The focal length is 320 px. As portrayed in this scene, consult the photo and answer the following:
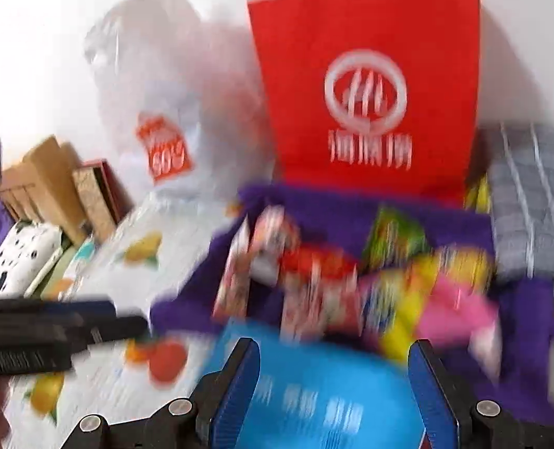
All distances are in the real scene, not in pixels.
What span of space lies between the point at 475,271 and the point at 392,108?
0.178 meters

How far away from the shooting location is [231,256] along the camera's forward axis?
0.325 metres

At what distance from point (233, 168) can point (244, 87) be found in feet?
0.372

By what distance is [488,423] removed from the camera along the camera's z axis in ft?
0.174

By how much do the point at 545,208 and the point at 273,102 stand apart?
1.057ft

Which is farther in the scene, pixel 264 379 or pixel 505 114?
pixel 505 114

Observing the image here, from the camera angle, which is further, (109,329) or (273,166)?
(273,166)

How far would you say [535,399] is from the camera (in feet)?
0.458

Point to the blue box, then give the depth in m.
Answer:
(322, 419), 0.160 m

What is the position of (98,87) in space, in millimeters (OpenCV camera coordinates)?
(-250, -191, 361)

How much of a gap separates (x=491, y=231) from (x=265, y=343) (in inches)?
9.93

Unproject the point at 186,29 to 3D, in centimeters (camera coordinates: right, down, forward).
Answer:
(-11.9, -23.5, 32.7)

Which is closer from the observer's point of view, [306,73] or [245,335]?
[245,335]

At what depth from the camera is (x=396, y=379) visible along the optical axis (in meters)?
0.169

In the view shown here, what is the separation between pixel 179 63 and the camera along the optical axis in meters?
0.327

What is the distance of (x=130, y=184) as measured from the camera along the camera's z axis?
782 millimetres

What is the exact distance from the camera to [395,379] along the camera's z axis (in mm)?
170

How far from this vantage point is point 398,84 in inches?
10.82
